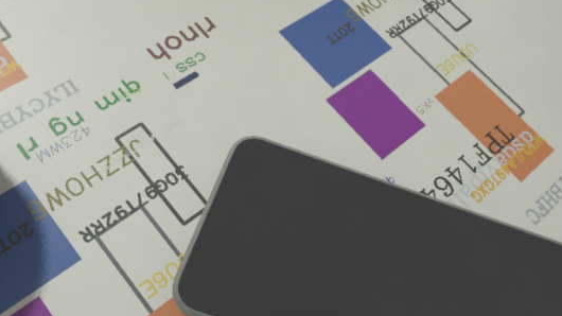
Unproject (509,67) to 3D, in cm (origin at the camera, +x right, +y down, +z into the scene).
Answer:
(10.7, -4.2, 23.0)

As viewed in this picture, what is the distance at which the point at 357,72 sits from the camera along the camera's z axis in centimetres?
21.9

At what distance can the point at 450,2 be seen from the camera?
24.3 cm

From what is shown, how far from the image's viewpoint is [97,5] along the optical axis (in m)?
0.218

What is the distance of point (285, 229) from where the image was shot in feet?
0.578

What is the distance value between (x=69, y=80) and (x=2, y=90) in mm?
24

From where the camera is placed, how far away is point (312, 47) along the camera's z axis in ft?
0.728

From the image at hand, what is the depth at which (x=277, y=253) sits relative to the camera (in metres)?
0.172

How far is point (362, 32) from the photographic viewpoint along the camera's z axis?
0.229 meters

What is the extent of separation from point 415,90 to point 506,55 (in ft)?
0.174

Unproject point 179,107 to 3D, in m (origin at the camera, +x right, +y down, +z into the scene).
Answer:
(-0.040, -0.020, 0.202)

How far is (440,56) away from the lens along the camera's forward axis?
22.8 centimetres

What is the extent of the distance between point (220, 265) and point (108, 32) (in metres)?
0.112

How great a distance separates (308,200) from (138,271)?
2.51 inches

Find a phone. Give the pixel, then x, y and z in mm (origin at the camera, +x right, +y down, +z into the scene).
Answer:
(374,268), at (33, 39, 173)
